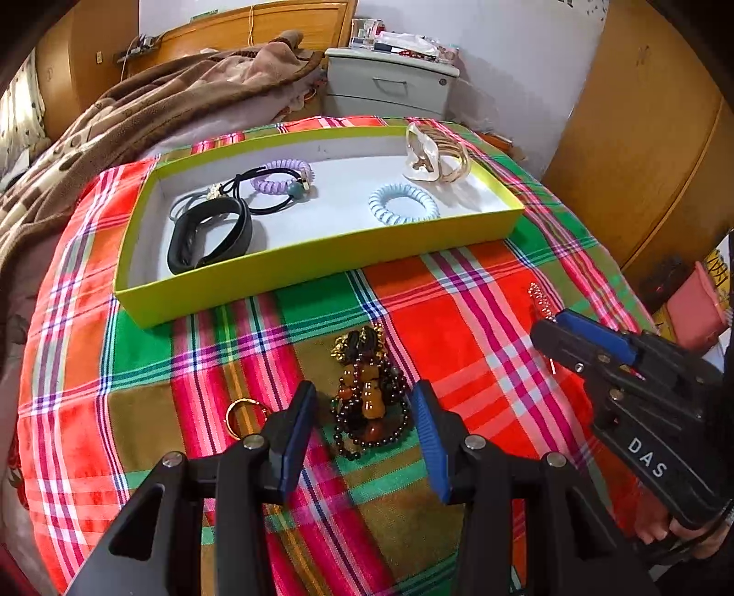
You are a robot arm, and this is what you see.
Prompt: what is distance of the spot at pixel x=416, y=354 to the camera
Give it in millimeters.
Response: 141 millimeters

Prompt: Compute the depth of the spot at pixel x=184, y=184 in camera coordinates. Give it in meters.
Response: 0.194 meters

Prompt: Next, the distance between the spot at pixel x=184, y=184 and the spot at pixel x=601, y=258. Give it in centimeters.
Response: 42.8 centimeters

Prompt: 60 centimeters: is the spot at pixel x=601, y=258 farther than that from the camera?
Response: No

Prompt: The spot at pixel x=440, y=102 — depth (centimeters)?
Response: 64.9 centimeters

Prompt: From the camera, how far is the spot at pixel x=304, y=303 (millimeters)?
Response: 151 millimeters

